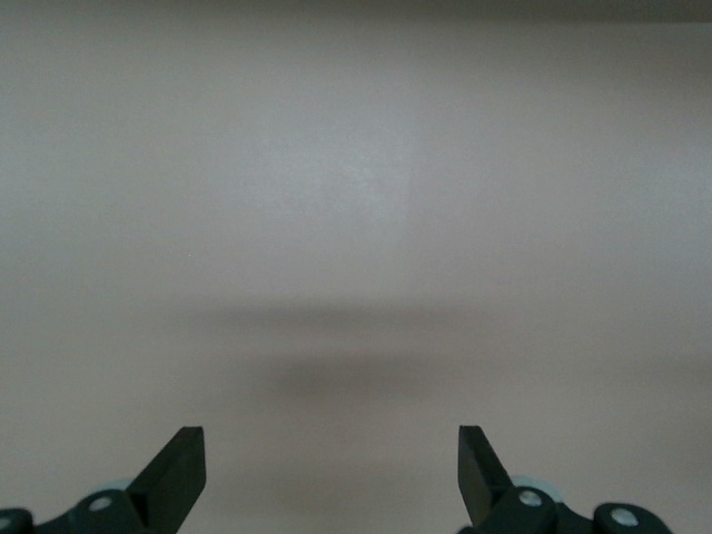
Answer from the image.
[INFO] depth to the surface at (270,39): 52.4 cm
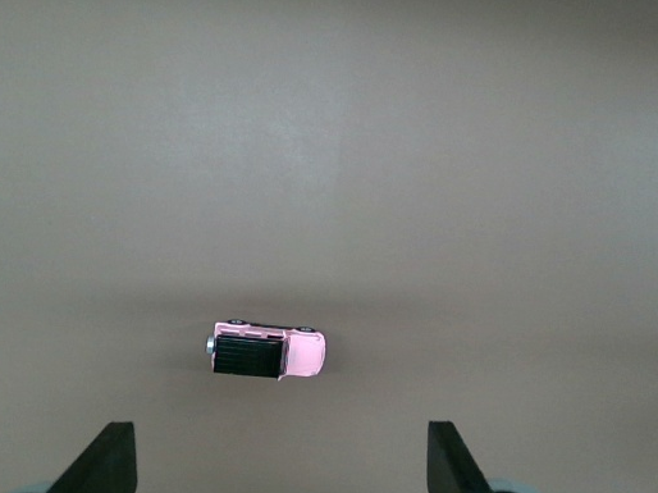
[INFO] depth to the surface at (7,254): 54.2 cm
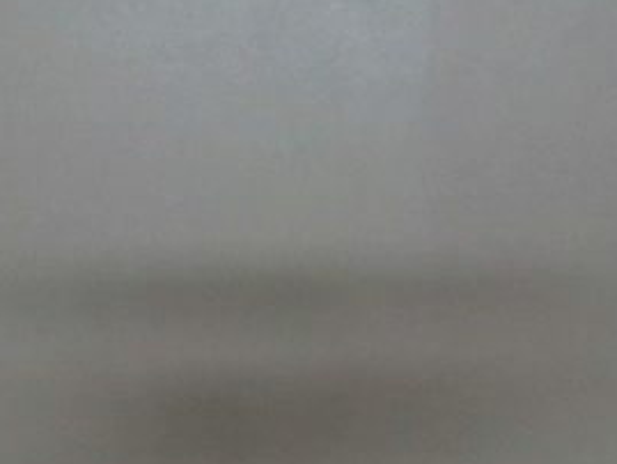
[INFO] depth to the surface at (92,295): 56.1 cm
